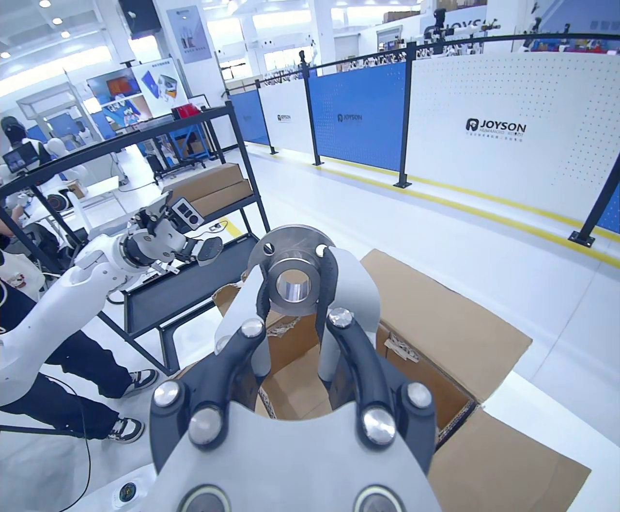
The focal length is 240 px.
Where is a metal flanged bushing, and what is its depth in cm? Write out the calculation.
Pixel: (289, 251)
Opposite edges: (275, 310), (298, 225)
Apparent size = sqrt((298 - 275)^2 + (310 - 225)^2) = 88 px
Physical size ≈ 5.0 cm
Distance from the camera = focal length * physical size / apparent size = 240 * 5.0 / 88 = 13.6 cm
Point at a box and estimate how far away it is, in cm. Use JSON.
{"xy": [438, 336], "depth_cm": 36.0}
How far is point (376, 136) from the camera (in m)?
2.353
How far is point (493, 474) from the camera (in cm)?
22.7
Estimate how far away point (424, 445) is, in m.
0.062
